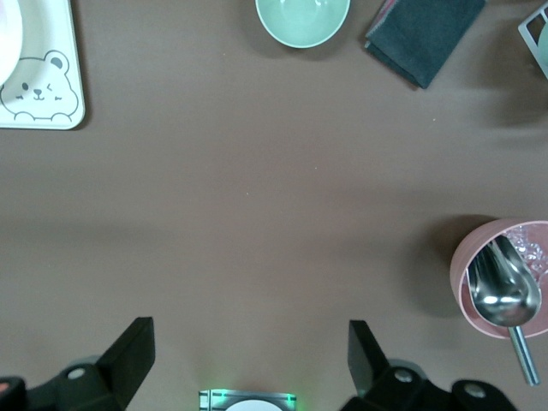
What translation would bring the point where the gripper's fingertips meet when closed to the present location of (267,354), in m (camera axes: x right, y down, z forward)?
(-0.006, 0.220, 0.463)

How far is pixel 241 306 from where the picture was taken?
0.597 m

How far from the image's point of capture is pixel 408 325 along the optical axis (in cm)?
60.7

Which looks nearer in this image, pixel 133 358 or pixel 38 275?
pixel 133 358

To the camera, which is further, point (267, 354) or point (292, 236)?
point (267, 354)

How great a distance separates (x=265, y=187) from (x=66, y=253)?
36.2 centimetres

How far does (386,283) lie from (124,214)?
0.464m

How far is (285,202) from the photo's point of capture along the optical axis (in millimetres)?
541

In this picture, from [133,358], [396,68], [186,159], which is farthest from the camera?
[186,159]

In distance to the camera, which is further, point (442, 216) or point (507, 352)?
point (507, 352)

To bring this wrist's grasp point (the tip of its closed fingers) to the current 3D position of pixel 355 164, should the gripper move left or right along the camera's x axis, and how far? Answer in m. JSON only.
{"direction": "right", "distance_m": 0.136}

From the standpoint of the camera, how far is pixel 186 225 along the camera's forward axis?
553 mm

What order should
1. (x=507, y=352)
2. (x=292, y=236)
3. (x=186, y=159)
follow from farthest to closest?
(x=507, y=352) > (x=292, y=236) > (x=186, y=159)

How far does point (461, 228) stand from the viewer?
1.813 ft

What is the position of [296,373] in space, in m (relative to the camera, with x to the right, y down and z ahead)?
(0.040, 0.324, 0.640)

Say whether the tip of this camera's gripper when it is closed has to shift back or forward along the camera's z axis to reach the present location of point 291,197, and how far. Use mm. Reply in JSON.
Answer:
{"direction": "forward", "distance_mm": 375}

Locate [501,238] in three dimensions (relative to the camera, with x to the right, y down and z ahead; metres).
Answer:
(0.352, 0.050, 0.514)

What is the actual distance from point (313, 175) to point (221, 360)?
395mm

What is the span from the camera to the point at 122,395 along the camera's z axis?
0.389 ft

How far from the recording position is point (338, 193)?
53.7 cm

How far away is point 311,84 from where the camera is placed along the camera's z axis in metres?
0.490

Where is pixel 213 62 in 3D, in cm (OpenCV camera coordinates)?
(-9.1, -21.1, 48.1)

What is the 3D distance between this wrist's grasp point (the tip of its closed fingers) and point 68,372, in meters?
0.081

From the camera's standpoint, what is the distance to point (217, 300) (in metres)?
0.593

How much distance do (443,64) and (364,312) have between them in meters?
0.423

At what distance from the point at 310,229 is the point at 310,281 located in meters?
0.097

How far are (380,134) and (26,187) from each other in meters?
0.574
